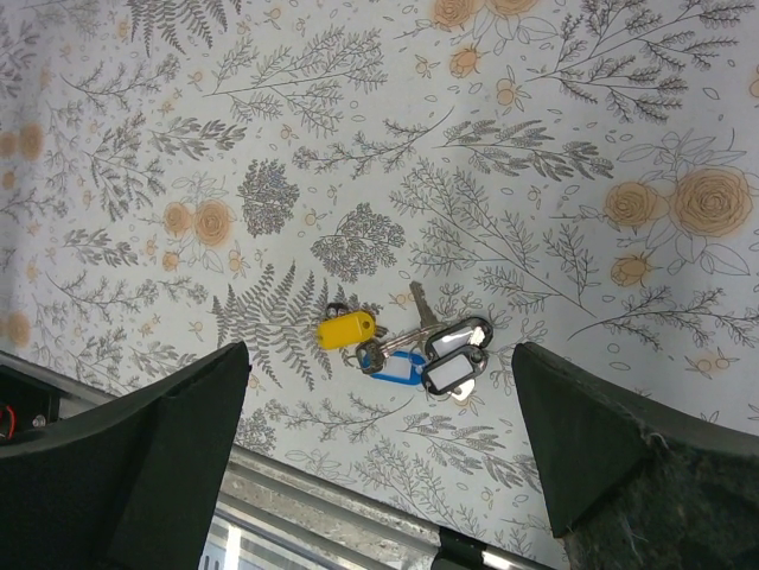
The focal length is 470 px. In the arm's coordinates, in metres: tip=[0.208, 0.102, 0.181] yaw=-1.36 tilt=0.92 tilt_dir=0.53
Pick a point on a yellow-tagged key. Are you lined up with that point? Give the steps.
Yellow-tagged key: pixel (354, 327)
Where the gripper would land if lowered vertically: (486, 313)
Gap right in the picture: about -0.095 m
Gap up in the picture: about -0.012 m
Picture right, in the arm's axes = (cos(yaw), sin(yaw)) = (cos(-1.36), sin(-1.36)) = (0.209, -0.978)
Picture up, in the arm's axes = (-sin(yaw), cos(yaw)) = (0.978, 0.209)
Move = gap right * picture right + gap up * picture up = -0.095 * (0.209, -0.978) + (-0.012) * (0.978, 0.209) = (-0.032, 0.090) m
Target = tip + move = (0.208, 0.102) + (-0.032, 0.090) = (0.176, 0.192) m
Length of the move = sqrt((-0.032)^2 + 0.090^2) = 0.096 m
Lined up (within 0.02 m)? 0.096 >= 0.02, so no
